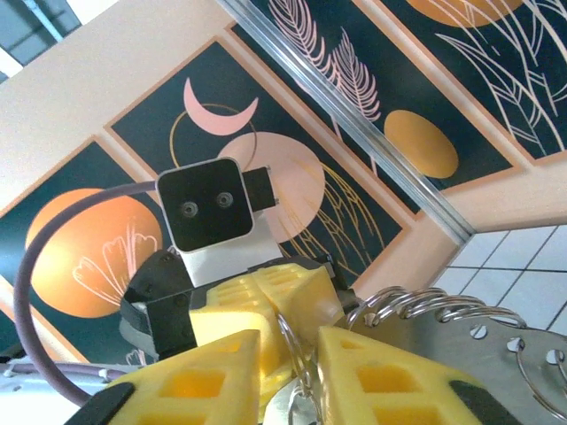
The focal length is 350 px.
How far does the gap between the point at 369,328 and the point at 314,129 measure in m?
0.726

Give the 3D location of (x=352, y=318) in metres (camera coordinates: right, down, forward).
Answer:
(0.022, 0.033, 0.113)

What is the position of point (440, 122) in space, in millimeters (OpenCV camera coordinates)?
(283, -168, 626)

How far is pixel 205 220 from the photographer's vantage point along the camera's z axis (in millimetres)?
175

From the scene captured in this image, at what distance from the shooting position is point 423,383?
0.062 metres

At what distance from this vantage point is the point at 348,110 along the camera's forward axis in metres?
0.792

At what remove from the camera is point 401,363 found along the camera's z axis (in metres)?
0.070

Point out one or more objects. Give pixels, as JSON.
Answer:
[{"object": "perforated metal plate", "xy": [465, 350]}]

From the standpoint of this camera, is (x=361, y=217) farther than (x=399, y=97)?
Yes

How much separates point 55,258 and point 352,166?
0.655 metres

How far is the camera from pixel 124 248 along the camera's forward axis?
2.350 feet

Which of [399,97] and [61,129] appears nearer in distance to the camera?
[399,97]

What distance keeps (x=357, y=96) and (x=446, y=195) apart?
29.6 centimetres

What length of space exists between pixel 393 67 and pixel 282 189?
32.8cm

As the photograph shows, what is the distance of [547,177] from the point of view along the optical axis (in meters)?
0.539

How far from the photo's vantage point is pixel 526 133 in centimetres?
51.2

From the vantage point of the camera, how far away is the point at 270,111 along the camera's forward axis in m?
0.794
